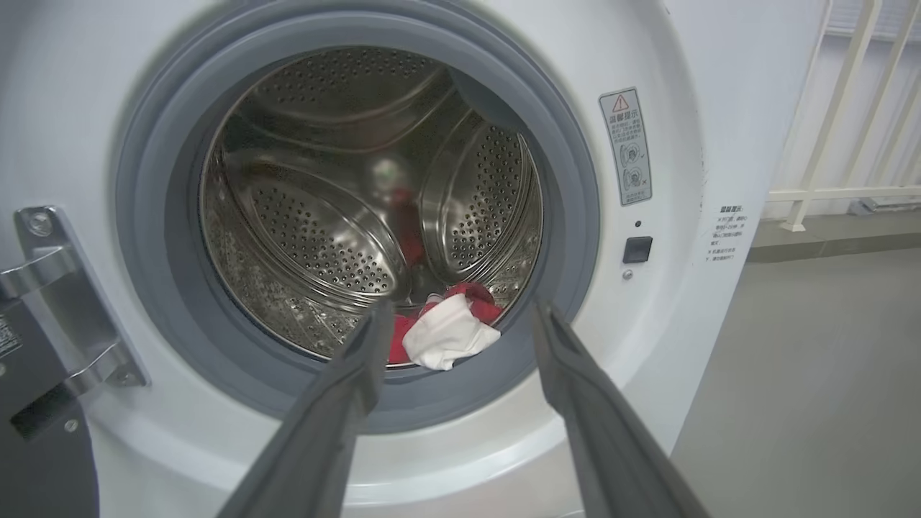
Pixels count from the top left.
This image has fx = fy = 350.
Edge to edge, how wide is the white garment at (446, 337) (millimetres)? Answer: approx. 61 millimetres
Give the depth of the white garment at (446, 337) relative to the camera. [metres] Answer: approx. 0.371 metres
